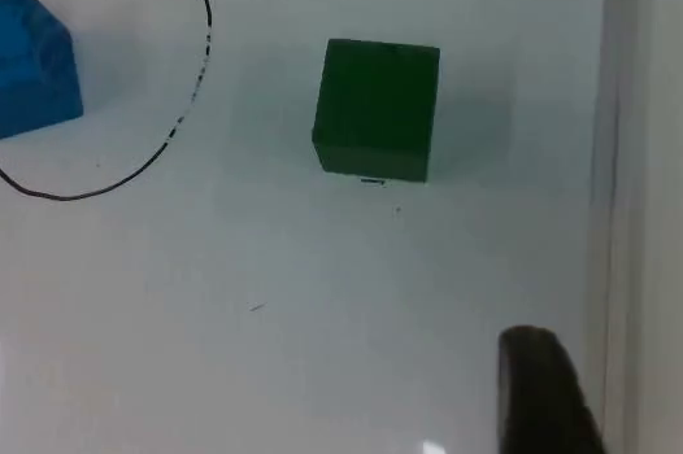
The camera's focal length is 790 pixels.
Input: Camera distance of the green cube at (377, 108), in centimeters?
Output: I'd say 32.8 cm.
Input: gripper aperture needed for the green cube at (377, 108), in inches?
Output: Probably around 1.9 in.
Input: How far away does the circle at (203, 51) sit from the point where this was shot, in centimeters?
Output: It's 40.0 cm away.
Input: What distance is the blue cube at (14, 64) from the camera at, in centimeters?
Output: 34.8 cm, roughly.
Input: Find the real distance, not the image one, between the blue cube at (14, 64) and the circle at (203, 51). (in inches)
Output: About 3.5 in.
